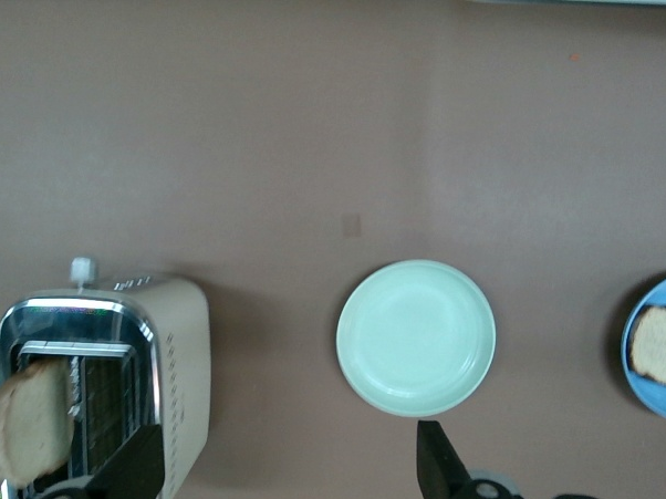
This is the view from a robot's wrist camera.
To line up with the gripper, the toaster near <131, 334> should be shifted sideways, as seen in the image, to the right.
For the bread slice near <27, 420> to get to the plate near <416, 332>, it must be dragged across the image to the right.
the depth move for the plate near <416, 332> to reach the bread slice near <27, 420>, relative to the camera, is closer
